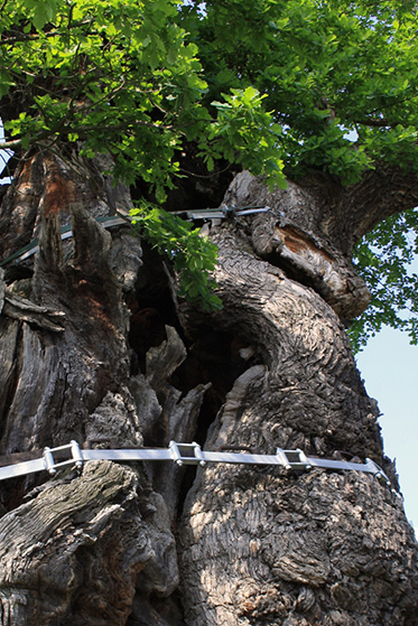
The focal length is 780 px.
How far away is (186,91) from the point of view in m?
3.89

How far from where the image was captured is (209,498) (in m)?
3.58

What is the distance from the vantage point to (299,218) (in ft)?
18.2

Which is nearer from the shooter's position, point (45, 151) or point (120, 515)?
point (120, 515)

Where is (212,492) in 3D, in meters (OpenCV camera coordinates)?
(0.02, 0.84, 3.60)

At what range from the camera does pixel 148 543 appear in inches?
113

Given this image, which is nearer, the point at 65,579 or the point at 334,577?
the point at 65,579

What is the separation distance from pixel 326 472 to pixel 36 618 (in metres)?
1.68

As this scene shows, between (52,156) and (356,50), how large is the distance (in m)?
2.58

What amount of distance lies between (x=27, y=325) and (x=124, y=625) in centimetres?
147

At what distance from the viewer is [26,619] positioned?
98.2 inches

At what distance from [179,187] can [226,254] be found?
5.06 ft

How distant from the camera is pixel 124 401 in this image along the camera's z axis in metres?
3.57

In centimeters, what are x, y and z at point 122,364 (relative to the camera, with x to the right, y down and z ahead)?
(-42, 25, 381)

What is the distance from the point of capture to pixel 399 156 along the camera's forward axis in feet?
21.0

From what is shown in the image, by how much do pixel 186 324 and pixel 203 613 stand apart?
6.99ft

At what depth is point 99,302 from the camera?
3.98 m

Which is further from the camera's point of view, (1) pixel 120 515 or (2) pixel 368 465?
(2) pixel 368 465

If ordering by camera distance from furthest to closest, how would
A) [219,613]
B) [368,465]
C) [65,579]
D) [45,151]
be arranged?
[45,151], [368,465], [219,613], [65,579]

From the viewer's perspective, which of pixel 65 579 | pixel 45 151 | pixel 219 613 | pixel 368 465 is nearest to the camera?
pixel 65 579

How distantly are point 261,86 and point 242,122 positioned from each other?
7.40 ft

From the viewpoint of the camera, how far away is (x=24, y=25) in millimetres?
4423

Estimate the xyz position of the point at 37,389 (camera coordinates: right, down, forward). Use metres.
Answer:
(-0.76, 0.34, 3.41)
